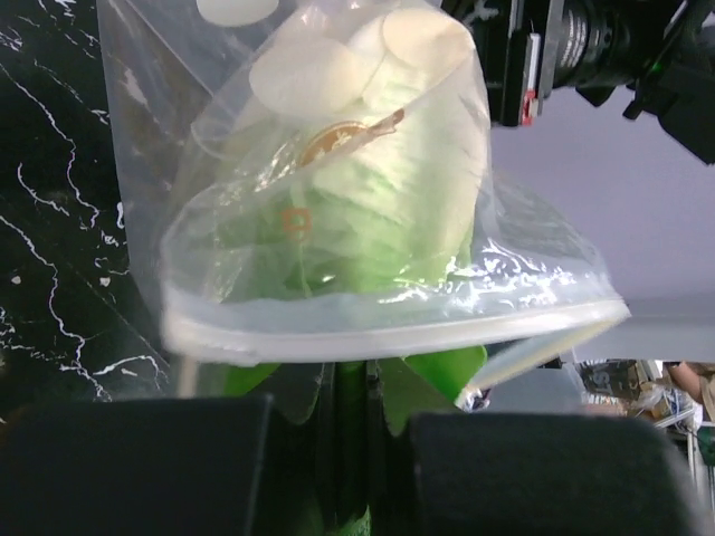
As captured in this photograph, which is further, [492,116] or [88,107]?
[88,107]

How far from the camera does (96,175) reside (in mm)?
305

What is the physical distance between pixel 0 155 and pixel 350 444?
0.304 metres

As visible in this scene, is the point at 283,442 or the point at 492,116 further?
the point at 492,116

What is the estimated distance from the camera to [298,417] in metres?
0.066

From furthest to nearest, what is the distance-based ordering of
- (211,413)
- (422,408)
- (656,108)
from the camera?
(656,108), (422,408), (211,413)

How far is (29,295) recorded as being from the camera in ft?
0.869

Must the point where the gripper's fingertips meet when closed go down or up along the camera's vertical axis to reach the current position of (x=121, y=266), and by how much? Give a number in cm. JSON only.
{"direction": "up", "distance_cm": 2.3}

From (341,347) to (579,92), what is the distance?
0.314 meters

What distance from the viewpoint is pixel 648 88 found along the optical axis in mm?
281

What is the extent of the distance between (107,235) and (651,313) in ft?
1.590

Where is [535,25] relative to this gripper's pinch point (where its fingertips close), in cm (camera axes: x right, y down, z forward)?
(10.2, -16.0, 9.6)

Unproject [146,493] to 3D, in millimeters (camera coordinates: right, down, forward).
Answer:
(-14, 15, 29)

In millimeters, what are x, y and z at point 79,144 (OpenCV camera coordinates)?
(-195, -89, 301)

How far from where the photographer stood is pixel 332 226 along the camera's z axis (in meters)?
0.110

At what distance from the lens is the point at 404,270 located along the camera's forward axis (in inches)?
4.41

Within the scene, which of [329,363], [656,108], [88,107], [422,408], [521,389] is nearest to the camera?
[422,408]

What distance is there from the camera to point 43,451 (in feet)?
0.100

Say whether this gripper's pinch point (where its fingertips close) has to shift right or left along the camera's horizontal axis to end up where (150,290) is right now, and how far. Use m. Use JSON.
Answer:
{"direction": "left", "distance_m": 0.150}

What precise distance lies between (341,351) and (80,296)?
0.259 meters

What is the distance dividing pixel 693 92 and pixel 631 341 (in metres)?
0.252

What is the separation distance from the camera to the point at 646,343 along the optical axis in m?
0.423

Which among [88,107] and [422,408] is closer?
[422,408]

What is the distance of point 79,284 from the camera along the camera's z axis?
0.938ft

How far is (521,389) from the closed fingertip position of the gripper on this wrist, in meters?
0.657

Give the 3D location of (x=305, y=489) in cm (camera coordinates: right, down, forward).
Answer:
(-0.8, 3.2, 6.4)

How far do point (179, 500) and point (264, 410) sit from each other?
0.011 metres
